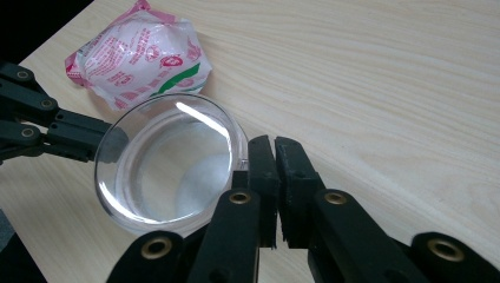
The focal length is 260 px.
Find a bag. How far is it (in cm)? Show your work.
Position in the image: (140, 57)
Edges: (103, 98), (192, 27)
Size in the image = √((192 - 103)² + (98 - 27)²) = 114 px
True size ≈ 12.3 cm
Depth = focal length × true size / size in the image = 260 × 12.3 / 114 = 28.1 cm
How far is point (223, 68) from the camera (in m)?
0.29
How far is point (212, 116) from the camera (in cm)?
14.0
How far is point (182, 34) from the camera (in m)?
0.27
